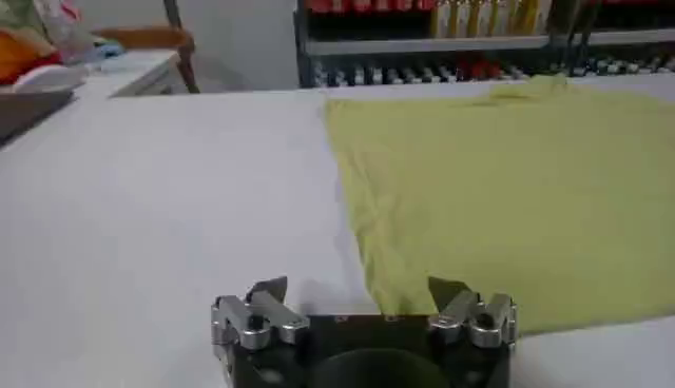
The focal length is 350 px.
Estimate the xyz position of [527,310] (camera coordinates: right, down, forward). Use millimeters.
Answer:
(123, 73, 224)

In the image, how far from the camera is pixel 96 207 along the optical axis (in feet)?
1.120

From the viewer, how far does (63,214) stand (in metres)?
0.333

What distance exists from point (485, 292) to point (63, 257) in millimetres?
330

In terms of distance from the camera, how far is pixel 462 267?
257 mm

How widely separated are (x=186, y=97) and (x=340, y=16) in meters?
0.827

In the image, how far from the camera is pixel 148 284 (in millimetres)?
258

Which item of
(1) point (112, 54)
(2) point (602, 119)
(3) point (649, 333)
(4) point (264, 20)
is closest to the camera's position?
(3) point (649, 333)

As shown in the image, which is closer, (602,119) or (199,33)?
(602,119)

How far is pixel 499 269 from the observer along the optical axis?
0.836 feet

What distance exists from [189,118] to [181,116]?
18mm

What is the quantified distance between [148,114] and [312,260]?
16.91 inches

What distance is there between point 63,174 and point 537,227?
0.498m

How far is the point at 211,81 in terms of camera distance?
1.876m

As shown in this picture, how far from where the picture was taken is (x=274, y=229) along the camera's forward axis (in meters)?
0.306

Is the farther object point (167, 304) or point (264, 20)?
point (264, 20)

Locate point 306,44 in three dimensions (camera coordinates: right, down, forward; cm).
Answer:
(-11.3, -53.8, 121.6)

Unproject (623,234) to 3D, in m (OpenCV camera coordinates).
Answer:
(0.234, 0.030, 0.283)

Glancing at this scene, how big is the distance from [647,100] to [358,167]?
0.486m

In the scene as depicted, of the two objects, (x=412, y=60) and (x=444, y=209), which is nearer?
(x=444, y=209)

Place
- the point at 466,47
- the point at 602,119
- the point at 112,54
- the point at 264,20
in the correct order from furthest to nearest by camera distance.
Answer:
1. the point at 264,20
2. the point at 466,47
3. the point at 112,54
4. the point at 602,119

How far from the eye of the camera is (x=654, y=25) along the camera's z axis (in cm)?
128.4

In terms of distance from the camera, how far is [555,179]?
0.355 m
